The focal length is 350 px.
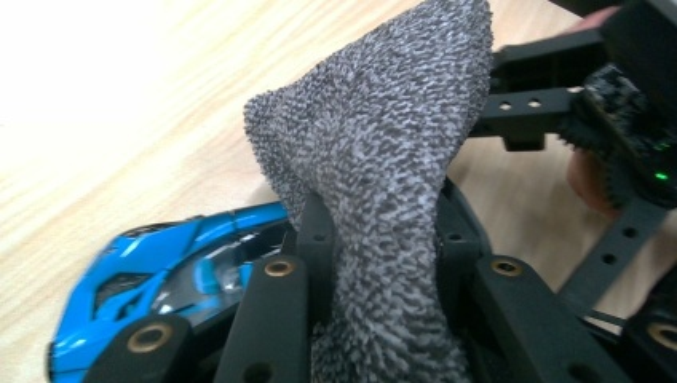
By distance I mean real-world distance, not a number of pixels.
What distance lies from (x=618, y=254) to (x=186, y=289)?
13.7cm

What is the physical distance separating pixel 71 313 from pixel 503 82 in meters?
0.178

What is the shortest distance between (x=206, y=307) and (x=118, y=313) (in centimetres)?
3.0

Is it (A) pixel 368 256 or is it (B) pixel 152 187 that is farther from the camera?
(B) pixel 152 187

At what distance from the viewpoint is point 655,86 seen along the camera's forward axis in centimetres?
9.9

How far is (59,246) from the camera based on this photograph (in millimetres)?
137

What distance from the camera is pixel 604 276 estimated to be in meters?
0.105

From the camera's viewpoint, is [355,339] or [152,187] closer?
[355,339]

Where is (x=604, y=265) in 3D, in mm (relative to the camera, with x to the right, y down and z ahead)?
(82, 23, 106)

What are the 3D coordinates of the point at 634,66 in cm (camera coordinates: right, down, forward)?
(8.5, -3.6, 9.9)

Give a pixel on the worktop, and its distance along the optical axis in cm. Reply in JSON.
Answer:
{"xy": [120, 104], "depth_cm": 17.3}

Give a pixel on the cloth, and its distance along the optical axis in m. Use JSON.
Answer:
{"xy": [384, 160], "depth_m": 0.074}

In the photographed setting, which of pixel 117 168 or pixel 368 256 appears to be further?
pixel 117 168

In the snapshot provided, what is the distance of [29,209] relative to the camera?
0.464 ft

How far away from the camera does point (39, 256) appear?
0.134m

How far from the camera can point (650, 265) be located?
18.6 centimetres

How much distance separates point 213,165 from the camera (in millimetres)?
167

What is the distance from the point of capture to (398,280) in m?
0.065

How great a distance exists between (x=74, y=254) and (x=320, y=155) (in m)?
0.116
